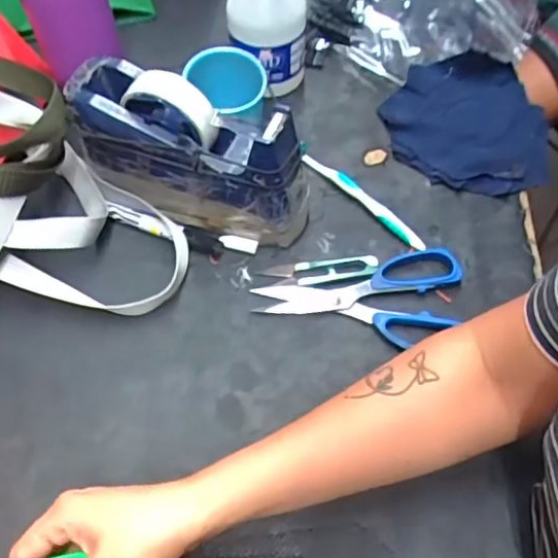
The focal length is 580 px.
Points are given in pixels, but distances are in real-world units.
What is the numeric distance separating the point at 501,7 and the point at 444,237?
1.047ft

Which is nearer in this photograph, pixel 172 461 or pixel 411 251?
pixel 172 461

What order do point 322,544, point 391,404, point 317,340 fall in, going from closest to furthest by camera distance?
1. point 391,404
2. point 322,544
3. point 317,340

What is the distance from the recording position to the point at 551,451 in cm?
27.9

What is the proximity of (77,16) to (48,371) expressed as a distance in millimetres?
327

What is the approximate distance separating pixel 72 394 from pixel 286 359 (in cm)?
17.1

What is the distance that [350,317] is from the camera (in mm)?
486

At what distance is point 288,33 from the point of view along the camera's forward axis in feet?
1.848

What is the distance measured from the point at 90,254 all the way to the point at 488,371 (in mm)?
343

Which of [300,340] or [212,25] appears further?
[212,25]

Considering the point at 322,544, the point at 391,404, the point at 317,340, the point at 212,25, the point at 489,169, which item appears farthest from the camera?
the point at 212,25

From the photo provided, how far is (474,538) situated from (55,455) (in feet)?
1.011

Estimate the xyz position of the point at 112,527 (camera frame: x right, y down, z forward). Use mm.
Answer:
(-95, 142, 328)

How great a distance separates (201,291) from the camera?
0.499 m

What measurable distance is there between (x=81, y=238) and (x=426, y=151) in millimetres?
333

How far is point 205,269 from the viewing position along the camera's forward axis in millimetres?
511

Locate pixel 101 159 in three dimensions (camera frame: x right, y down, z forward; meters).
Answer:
(-0.156, -0.105, 0.509)

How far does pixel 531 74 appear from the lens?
89.1 centimetres

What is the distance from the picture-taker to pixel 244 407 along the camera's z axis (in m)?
0.448

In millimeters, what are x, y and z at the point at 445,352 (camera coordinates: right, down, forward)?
(103, 46, 364)

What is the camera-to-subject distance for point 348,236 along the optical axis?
53.1 cm

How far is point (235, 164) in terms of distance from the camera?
0.460 metres

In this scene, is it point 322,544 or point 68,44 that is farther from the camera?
point 68,44
